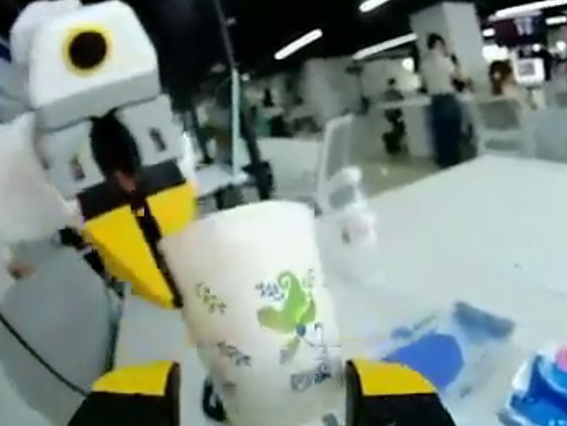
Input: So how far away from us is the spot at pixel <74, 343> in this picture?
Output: Roughly 38.7cm
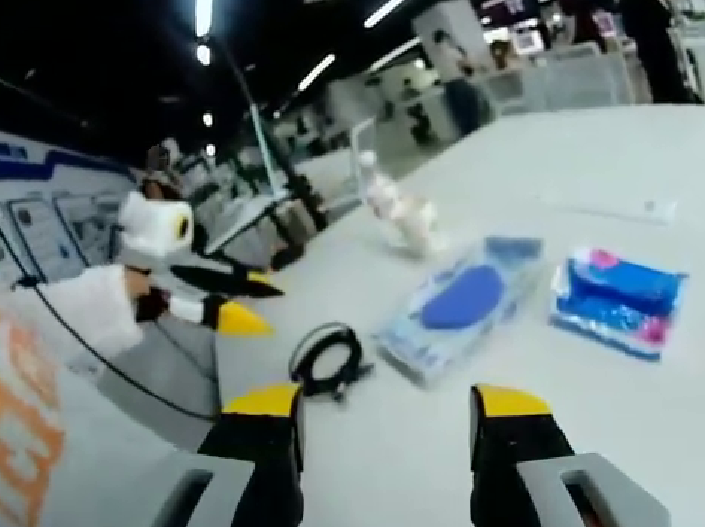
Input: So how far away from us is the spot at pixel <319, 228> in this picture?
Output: Roughly 97.9cm
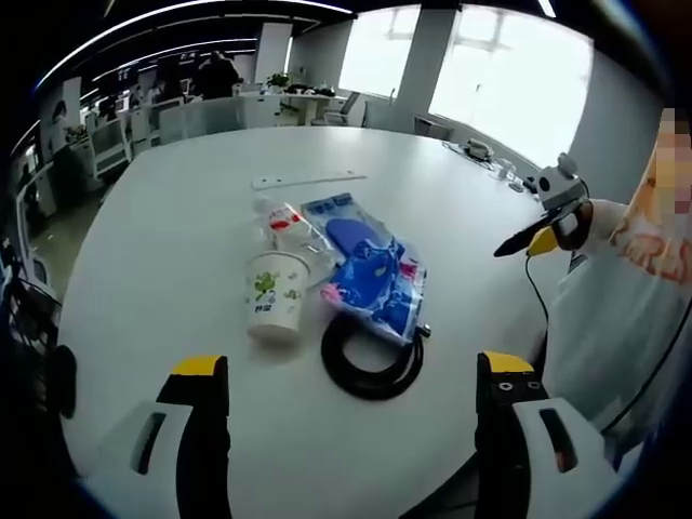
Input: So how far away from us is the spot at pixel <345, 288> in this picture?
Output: Roughly 25.9cm
